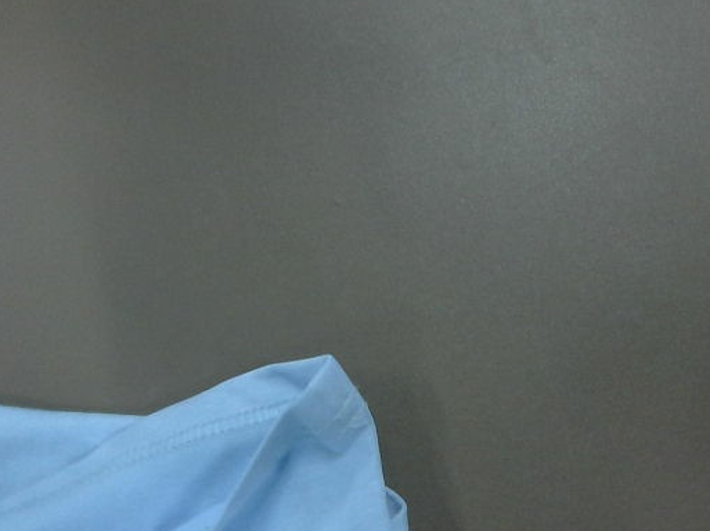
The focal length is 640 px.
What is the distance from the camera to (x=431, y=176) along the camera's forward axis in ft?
0.75

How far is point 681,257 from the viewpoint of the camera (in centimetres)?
20.5

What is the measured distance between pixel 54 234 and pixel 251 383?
4.11 inches

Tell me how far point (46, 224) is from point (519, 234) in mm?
184

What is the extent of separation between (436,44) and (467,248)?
0.08 metres

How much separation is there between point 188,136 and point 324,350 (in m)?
0.10

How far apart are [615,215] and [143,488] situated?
7.30 inches

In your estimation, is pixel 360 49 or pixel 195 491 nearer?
pixel 195 491

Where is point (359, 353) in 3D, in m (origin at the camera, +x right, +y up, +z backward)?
(0.001, -0.030, -0.222)

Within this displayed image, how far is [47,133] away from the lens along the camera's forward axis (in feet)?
0.88

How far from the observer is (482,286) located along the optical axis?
0.22 meters

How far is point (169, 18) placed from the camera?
265 mm

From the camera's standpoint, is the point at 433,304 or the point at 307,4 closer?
the point at 433,304

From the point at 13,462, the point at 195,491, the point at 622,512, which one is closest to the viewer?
the point at 622,512

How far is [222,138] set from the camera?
249 mm

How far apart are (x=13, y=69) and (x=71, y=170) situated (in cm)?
5.8

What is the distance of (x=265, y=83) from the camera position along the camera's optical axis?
250mm

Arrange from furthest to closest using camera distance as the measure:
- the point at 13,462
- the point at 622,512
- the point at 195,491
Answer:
the point at 13,462
the point at 195,491
the point at 622,512

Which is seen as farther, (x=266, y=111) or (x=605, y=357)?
(x=266, y=111)

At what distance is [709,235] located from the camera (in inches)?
8.05

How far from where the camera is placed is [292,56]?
9.83 inches

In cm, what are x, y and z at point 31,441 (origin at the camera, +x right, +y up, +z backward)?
(-12.0, -6.5, -24.0)

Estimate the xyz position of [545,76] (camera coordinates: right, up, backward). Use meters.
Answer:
(0.068, 0.067, -0.226)
